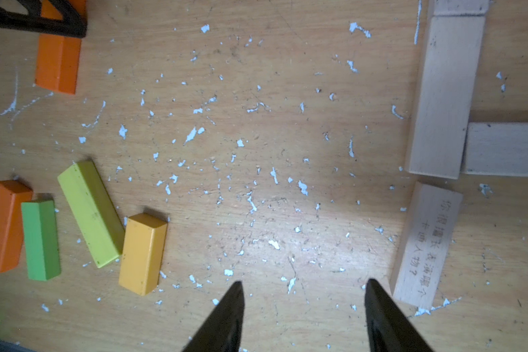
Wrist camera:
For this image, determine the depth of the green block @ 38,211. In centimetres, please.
22.2

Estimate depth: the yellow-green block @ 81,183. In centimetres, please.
20.4

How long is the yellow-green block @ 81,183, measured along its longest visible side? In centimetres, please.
8.8

